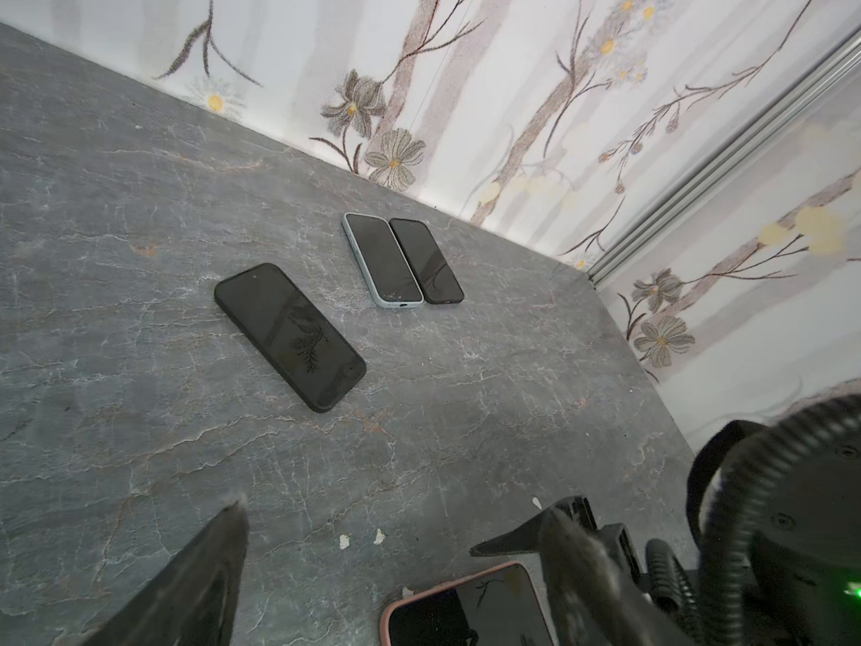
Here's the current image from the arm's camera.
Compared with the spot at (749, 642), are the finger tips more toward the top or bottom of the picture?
The finger tips are closer to the top edge than the spot at (749, 642).

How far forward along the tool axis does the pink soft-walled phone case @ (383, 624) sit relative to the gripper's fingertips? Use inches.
That'd be 2.8 inches.

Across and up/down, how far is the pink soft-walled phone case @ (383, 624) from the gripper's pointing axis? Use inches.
It's 0.2 inches to the left and 7.7 inches down in the gripper's frame.

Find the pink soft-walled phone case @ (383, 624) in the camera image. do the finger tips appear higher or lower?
In the camera image, the finger tips appear higher than the pink soft-walled phone case @ (383, 624).

